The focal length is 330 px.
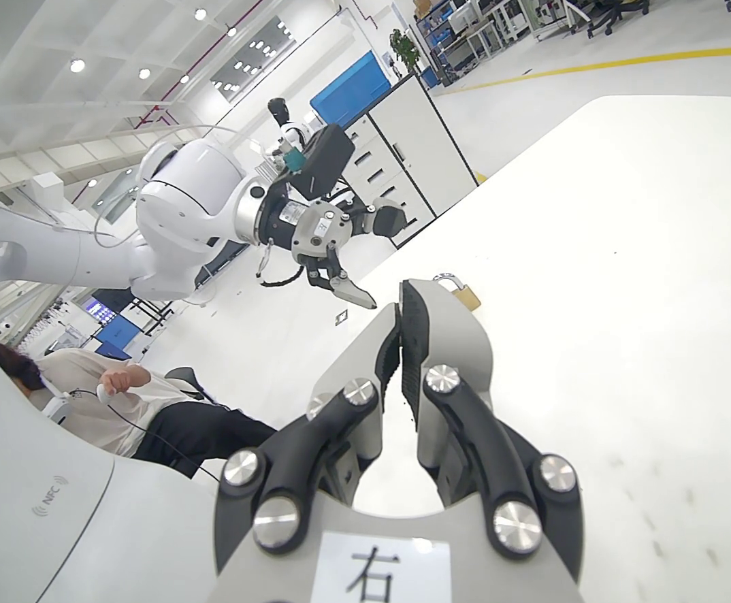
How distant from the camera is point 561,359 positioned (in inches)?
10.31

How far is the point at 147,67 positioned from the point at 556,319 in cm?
675.4

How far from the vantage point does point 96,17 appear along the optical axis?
342.5 centimetres

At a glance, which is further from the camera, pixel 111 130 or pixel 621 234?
pixel 111 130

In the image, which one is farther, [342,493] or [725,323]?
[725,323]

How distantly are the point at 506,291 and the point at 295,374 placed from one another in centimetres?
206.9

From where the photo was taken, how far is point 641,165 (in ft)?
1.146

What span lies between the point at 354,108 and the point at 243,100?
451.1 centimetres

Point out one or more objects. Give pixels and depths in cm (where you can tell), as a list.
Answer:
- padlock (459, 292)
- person (116, 401): 110.8 cm

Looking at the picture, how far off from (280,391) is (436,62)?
17.714ft

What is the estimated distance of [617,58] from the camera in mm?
2306

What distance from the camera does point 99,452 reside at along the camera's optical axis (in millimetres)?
357

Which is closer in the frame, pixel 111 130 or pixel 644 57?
pixel 644 57

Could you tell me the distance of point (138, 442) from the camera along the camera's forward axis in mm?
1106

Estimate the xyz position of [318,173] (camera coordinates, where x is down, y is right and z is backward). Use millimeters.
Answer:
(-109, -39, -282)

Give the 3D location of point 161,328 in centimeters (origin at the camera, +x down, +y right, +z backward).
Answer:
(44.7, -332.5, -543.2)

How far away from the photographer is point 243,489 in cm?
6.9

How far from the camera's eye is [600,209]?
1.144ft
